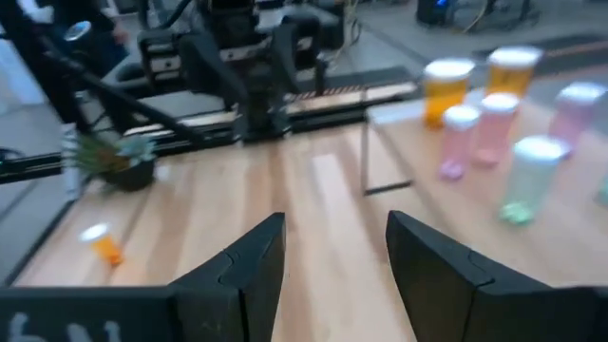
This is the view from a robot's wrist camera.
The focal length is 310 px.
Q1. Would shifting the gripper to the left, as the camera sees it, shrink its sideways misalignment with the bottle at (x=461, y=117)?
A. yes
B. no
A1. B

Q2. To come at the white cap at (x=448, y=69) from its side facing the gripper, should you approach it from its right or left, in the camera's view?
A. left
B. right
A2. A

Q3. In a list sorted by increasing x-coordinate, would an object exactly at the image centre come before or after the bottle at (x=461, y=117)?
A. before
B. after
A3. A

